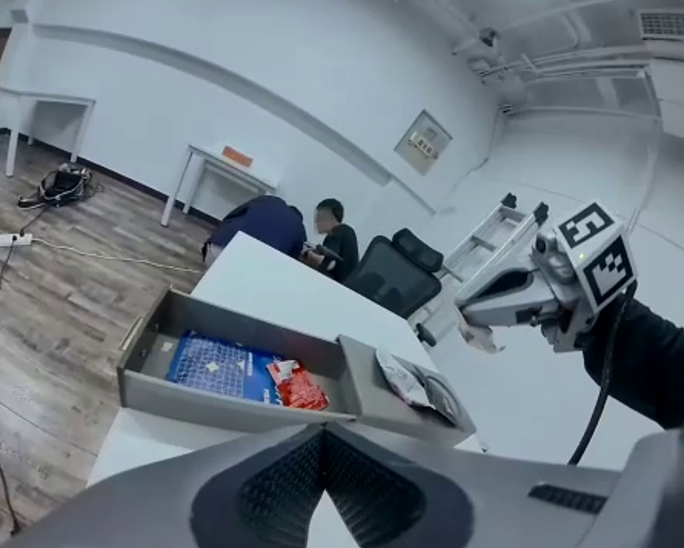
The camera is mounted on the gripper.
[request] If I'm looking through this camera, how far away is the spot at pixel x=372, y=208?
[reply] About 2.620 m.
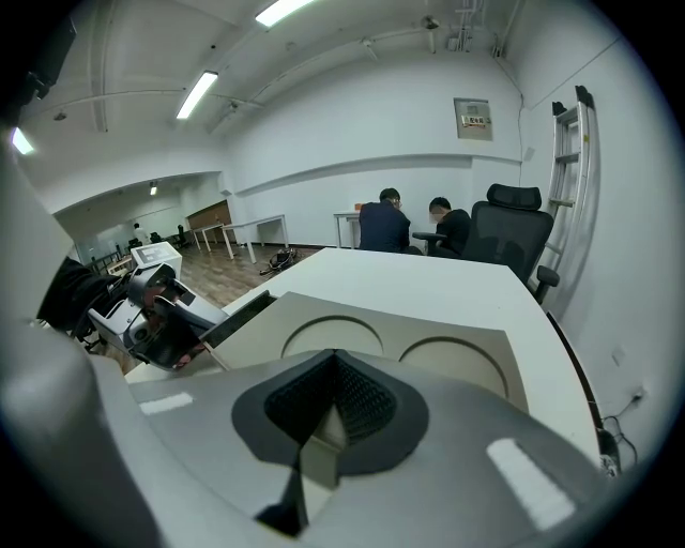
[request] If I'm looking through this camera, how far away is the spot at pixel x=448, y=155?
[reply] About 1.582 m.
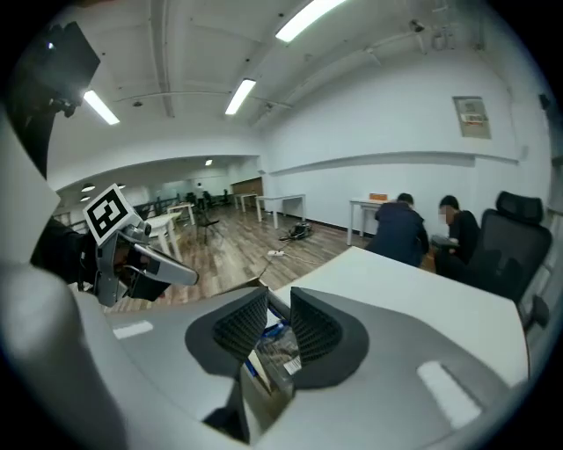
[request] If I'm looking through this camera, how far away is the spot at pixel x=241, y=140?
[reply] About 3.906 m.
